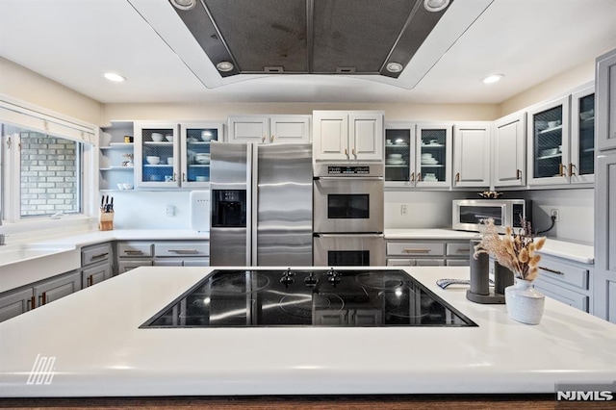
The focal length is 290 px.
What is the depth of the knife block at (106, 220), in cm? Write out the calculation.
Edge pixels: (102, 209), (102, 231)
Actual size ≈ 24.2 cm
Size in the image = 231 - 209 = 22 px
Distance = focal length * actual size / size in the image = 290 * 24.2 / 22 = 319.0 cm
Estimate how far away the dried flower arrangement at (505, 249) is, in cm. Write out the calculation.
Edge pixels: (473, 247), (538, 269)
Actual size ≈ 20.6 cm
Size in the image = sqrt((538 - 473)^2 + (269 - 247)^2) = 69 px
Distance = focal length * actual size / size in the image = 290 * 20.6 / 69 = 86.6 cm
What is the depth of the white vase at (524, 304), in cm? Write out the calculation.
Edge pixels: (524, 280), (524, 324)
Actual size ≈ 13.1 cm
Size in the image = 324 - 280 = 44 px
Distance = focal length * actual size / size in the image = 290 * 13.1 / 44 = 86.3 cm
